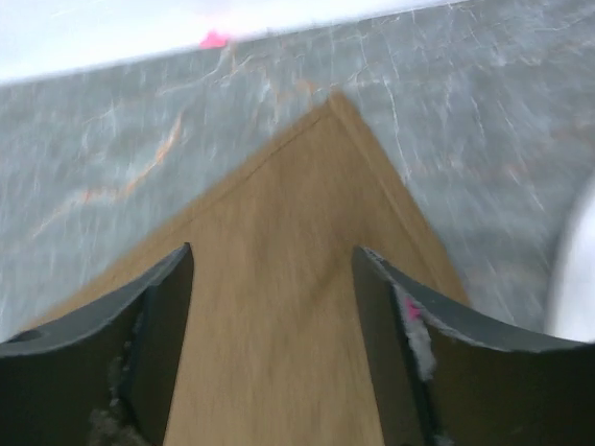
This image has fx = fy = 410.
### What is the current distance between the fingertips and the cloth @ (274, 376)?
Approximately 0.10 m

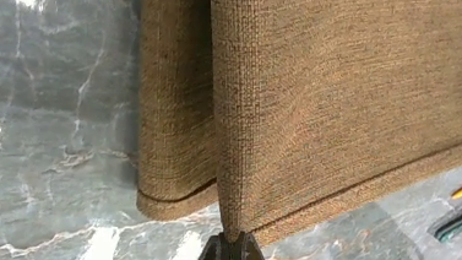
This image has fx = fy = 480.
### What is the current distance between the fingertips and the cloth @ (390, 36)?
Approximately 0.10 m

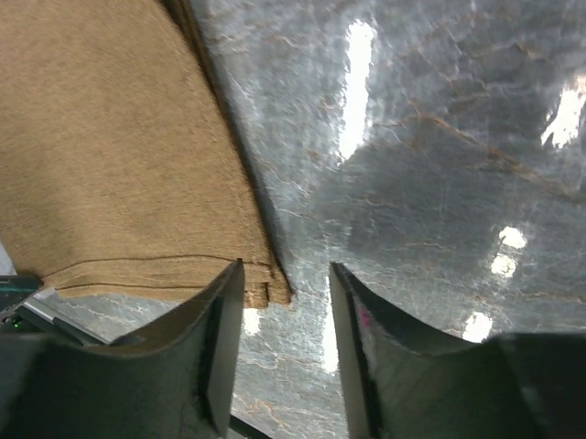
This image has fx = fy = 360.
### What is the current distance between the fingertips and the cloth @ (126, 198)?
Approximately 0.12 m

